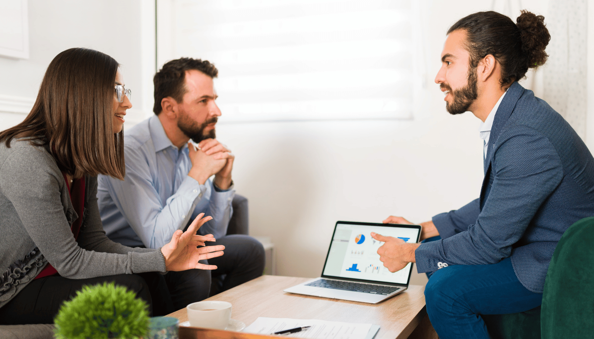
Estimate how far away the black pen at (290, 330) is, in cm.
99.0
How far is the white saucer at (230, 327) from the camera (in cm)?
101.9
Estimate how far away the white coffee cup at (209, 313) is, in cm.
96.7
